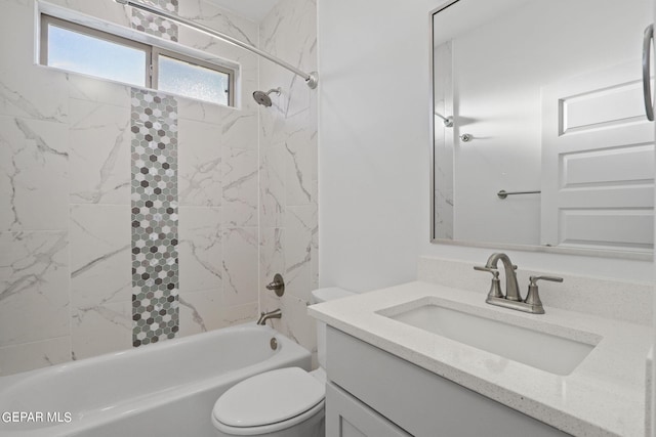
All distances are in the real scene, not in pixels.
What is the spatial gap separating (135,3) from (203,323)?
1.80 m

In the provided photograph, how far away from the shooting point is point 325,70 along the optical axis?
1724 millimetres

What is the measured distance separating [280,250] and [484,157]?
4.72 ft

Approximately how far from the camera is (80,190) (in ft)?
5.59

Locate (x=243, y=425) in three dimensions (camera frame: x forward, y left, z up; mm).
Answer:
(1066, 291, -713)

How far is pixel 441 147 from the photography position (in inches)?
46.0

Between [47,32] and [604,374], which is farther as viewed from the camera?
[47,32]

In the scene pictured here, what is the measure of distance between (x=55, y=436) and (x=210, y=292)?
1.08 meters

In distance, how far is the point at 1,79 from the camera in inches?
59.4

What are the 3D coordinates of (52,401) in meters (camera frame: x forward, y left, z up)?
(1.49, 1.33, -0.88)

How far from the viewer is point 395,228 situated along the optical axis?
52.4 inches

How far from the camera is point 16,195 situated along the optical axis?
1.55 meters

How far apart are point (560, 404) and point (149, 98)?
2.26 meters

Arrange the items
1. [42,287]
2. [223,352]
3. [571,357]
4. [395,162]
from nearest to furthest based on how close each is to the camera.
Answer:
1. [571,357]
2. [395,162]
3. [42,287]
4. [223,352]

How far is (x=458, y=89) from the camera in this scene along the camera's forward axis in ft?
3.72

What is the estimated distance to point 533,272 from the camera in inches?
35.6

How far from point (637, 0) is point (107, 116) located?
2258mm

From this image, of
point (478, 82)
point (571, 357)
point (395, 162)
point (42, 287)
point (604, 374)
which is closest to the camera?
point (604, 374)

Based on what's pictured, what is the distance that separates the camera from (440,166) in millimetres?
1171

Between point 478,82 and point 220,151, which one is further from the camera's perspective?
point 220,151

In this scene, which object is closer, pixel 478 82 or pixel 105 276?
pixel 478 82

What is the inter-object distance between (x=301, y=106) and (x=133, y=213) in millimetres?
1203

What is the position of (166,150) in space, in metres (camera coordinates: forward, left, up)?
(1.95, 1.02, 0.43)
